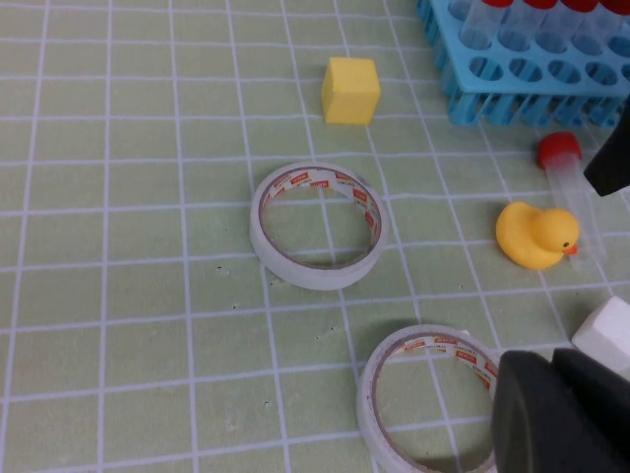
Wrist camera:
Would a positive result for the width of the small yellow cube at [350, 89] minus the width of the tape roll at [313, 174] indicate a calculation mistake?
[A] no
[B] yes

[B]

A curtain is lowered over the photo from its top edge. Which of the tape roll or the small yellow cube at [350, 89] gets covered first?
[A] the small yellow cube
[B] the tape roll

[A]

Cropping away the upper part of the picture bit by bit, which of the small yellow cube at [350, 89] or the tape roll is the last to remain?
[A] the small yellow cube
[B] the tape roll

[B]

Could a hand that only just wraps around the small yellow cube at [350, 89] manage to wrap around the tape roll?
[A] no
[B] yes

[A]

